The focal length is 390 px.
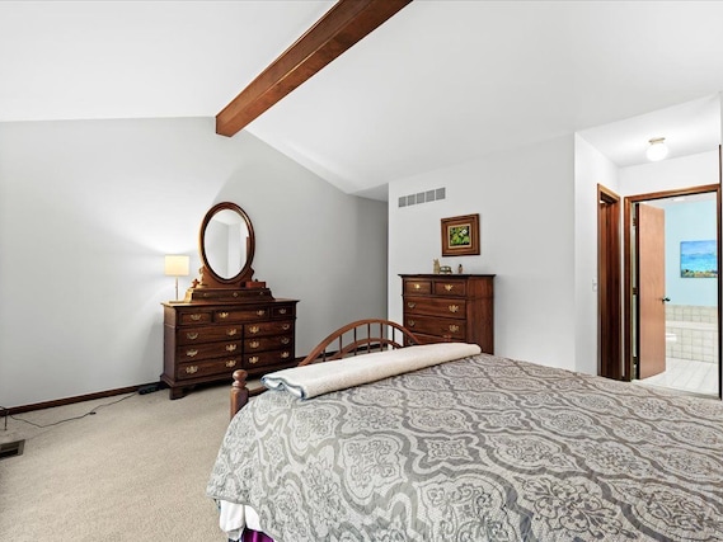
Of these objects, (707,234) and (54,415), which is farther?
(707,234)

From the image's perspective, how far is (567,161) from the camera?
3467 mm

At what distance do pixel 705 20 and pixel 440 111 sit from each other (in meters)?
1.95

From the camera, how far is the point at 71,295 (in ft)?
12.6

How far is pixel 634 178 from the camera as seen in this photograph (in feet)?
14.0

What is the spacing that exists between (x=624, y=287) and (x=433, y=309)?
2219 millimetres

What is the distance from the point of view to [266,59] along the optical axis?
3384 mm

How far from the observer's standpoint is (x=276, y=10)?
273cm

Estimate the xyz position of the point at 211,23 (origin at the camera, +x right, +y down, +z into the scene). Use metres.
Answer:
(-1.02, -1.69, 2.72)

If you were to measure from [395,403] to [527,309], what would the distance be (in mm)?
2719

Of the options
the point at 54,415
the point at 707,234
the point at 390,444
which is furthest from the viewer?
the point at 707,234

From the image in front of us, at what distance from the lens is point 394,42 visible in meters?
3.03

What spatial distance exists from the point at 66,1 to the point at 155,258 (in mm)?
2597

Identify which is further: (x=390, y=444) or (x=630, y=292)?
(x=630, y=292)

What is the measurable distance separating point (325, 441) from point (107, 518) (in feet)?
5.01

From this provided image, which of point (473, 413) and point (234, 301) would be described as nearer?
point (473, 413)

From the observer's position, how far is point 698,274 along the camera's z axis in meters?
5.95

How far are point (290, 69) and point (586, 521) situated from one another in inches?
136

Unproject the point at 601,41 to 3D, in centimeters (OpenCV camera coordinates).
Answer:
(159, -152, 252)

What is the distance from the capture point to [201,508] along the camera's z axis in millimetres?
2061

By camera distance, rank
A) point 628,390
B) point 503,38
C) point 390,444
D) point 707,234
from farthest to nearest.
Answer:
point 707,234, point 503,38, point 628,390, point 390,444

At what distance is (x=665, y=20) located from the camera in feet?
7.46

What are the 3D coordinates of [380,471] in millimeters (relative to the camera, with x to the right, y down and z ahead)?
(54, 553, 1076)
